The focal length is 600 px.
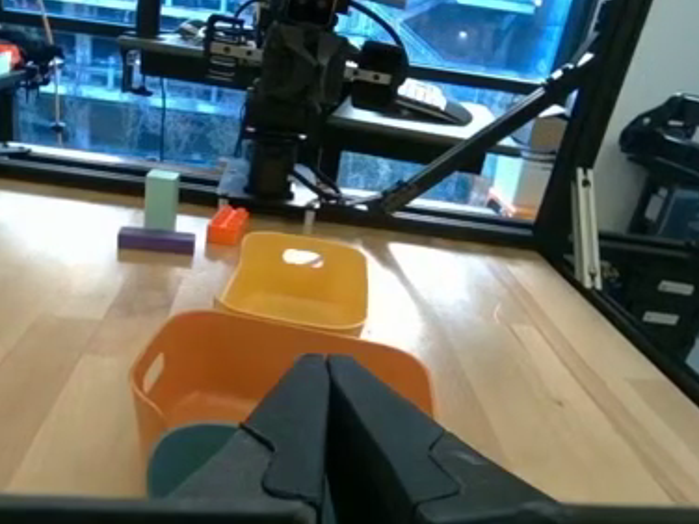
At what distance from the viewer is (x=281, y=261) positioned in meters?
0.515

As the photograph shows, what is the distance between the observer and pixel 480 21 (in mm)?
3443

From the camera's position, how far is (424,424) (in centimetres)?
7.7

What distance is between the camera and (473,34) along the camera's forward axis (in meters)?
3.463

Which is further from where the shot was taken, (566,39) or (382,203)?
(566,39)

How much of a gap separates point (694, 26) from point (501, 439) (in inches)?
119.69

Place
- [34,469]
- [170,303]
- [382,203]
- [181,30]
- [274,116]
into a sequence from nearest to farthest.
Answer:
[34,469]
[170,303]
[274,116]
[382,203]
[181,30]

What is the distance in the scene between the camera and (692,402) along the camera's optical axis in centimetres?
51.8

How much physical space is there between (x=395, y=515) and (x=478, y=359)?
1.519 feet

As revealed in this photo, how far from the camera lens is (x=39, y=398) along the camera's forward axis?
351 mm

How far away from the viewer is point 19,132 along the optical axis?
2.174m

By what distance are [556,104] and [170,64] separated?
0.738 metres

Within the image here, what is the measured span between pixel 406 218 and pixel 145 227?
33.6 cm

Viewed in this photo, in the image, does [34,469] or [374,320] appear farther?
[374,320]

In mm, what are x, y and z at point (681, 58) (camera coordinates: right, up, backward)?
(1468, 911, -2915)

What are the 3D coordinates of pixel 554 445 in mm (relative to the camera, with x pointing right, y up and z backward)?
(137, -124, -423)

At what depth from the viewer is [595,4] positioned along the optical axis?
334.7 centimetres

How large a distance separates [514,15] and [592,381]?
3343 millimetres

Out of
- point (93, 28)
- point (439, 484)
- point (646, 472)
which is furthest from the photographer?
point (93, 28)

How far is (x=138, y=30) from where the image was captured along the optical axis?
1.193 m

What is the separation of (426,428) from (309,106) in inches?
23.53

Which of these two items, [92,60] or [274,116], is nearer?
[274,116]

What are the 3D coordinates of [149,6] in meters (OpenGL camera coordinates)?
(-0.402, 0.513, -1.168)
